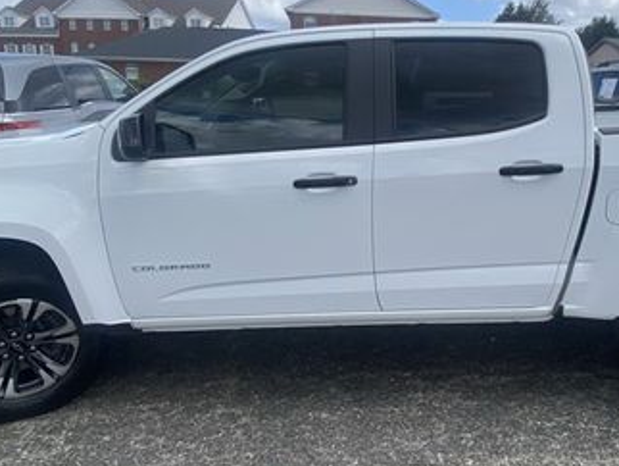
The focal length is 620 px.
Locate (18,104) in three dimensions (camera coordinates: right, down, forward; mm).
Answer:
(-2476, -1129, 5914)

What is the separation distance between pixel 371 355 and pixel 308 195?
1.37 meters

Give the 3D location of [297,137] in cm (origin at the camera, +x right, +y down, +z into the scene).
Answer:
(-5, -46, 302)

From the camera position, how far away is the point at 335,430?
10.4 feet

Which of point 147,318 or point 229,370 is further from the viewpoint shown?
point 229,370

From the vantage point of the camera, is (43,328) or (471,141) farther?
(43,328)

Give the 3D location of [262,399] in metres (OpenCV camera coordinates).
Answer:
(-0.23, 0.89, 3.49)

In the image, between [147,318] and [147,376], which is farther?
[147,376]

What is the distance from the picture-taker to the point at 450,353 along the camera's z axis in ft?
12.6

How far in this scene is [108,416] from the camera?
11.4 ft

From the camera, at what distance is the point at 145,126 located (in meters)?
3.04

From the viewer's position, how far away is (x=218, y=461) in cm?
303

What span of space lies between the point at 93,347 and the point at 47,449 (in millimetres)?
508

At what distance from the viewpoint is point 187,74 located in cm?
306

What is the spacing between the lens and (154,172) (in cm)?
306

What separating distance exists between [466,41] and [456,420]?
1.91 metres

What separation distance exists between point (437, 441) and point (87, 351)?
1.85 metres

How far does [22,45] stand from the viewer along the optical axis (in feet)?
233

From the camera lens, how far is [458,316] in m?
3.05

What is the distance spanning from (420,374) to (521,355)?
2.25 feet

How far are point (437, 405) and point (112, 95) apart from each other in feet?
20.0
